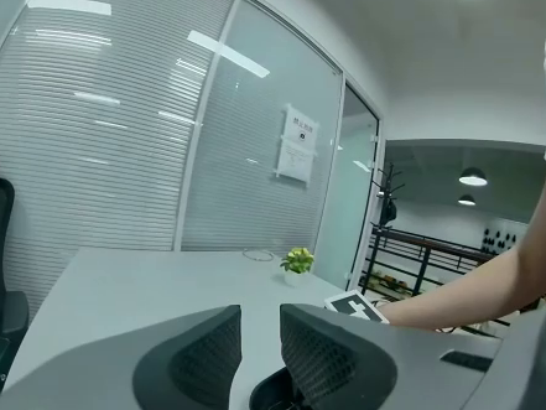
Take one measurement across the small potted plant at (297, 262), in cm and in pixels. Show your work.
Actual size ≈ 13.8 cm
Edges: (285, 279), (307, 251)
Size in pixels = sqrt((307 - 285)^2 + (279 - 251)^2) = 36 px
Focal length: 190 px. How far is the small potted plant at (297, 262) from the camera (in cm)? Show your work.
Depth = focal length * actual size / size in pixels = 190 * 13.8 / 36 = 72.8 cm
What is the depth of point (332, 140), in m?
1.363
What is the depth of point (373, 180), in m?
1.900
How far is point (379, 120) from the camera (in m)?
1.837
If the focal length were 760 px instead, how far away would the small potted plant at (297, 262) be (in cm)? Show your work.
Depth = focal length * actual size / size in pixels = 760 * 13.8 / 36 = 291.3 cm
